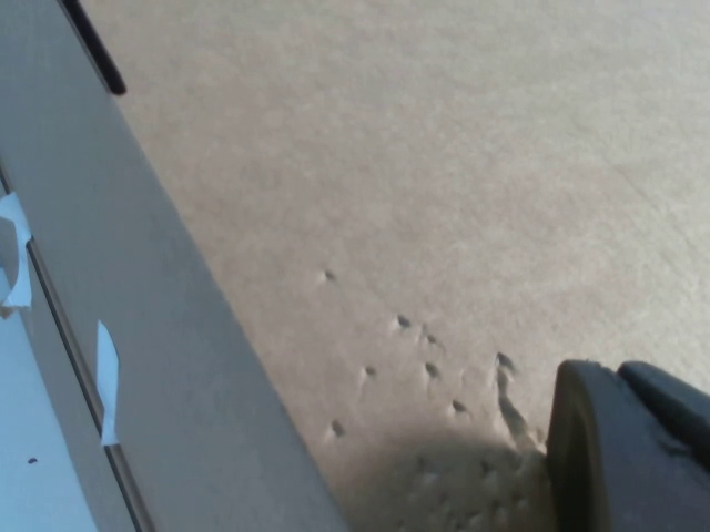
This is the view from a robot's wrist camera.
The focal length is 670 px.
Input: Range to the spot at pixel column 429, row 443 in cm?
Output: 11.4
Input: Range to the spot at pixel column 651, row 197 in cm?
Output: 17.8
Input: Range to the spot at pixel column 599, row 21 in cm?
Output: 23.5
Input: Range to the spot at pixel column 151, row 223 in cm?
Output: 14.7
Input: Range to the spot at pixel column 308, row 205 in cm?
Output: 14.2
